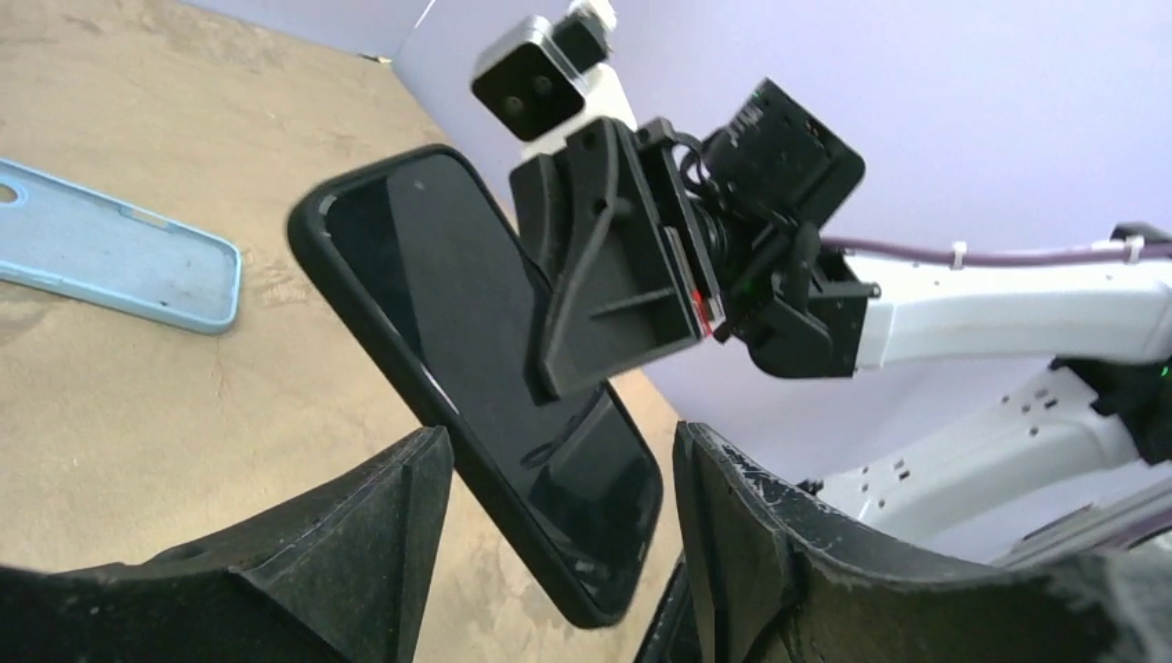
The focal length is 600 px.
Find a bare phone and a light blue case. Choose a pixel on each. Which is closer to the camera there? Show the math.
Bare phone: pixel (404, 245), depth ≈ 15.9 cm
Light blue case: pixel (91, 249), depth ≈ 32.9 cm
Depths: 15.9 < 32.9
Closer to the camera: bare phone
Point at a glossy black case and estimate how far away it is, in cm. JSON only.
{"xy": [328, 270], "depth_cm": 13.8}
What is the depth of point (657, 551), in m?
0.546
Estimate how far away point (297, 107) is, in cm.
58.6
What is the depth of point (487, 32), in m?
0.791
